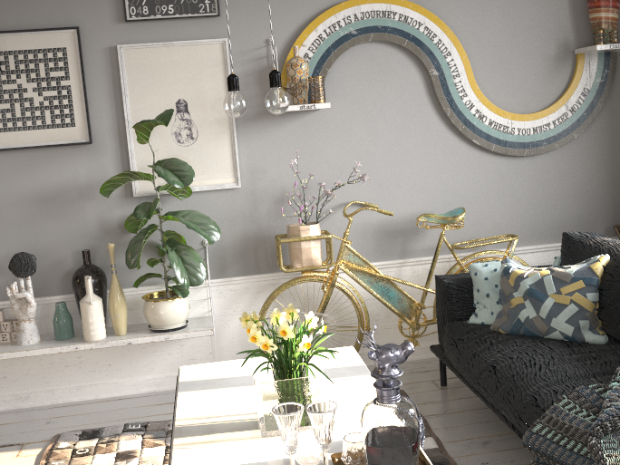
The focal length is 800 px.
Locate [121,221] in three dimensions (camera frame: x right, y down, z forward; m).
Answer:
(-1.02, -0.06, 4.36)

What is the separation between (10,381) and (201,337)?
105 centimetres

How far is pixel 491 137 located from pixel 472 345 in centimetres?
142

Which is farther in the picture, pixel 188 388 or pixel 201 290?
pixel 201 290

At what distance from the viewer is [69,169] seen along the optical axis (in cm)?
429

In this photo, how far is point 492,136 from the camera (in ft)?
14.9

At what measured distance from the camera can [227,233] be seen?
4446 mm

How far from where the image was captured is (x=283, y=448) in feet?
7.68

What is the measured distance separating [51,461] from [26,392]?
36.4 inches

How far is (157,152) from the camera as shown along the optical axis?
14.2ft

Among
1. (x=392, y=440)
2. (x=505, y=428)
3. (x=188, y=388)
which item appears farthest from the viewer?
(x=505, y=428)

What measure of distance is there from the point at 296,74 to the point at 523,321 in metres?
1.73

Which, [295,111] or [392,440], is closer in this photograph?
[392,440]

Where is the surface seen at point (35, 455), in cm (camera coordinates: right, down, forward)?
(-126, 103, 374)

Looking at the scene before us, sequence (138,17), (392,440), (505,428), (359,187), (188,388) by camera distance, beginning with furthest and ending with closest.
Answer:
(359,187) > (138,17) > (505,428) > (188,388) > (392,440)

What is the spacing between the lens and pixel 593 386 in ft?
9.07

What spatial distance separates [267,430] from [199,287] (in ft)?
6.95

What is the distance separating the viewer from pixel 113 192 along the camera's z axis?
171 inches

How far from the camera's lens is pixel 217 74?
4299mm

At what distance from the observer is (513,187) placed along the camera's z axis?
182 inches

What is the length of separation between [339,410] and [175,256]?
173 cm

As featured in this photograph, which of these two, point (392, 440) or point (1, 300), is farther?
point (1, 300)

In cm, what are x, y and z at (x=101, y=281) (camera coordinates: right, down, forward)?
(-109, 26, 424)
